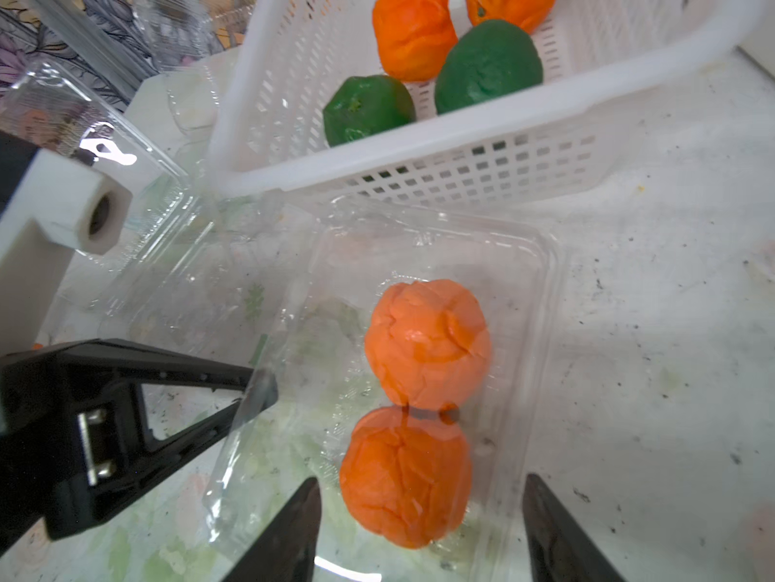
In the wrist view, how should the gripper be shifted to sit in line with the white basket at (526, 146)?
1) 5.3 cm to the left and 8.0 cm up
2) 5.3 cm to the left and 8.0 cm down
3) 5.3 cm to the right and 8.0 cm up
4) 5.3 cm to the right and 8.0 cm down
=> 3) 5.3 cm to the right and 8.0 cm up
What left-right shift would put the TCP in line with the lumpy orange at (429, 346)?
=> 0.4 cm to the right
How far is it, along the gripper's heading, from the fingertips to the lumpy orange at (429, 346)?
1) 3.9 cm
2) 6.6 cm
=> 2) 6.6 cm
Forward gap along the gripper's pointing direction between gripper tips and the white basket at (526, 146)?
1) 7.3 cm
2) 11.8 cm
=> 2) 11.8 cm
